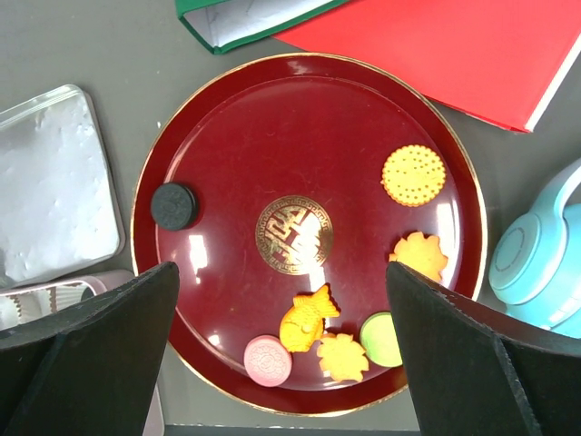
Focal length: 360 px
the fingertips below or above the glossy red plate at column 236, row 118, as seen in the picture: Below.
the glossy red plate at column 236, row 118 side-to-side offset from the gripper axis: Left by 45 millimeters.
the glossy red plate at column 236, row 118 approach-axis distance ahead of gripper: 201 millimeters.
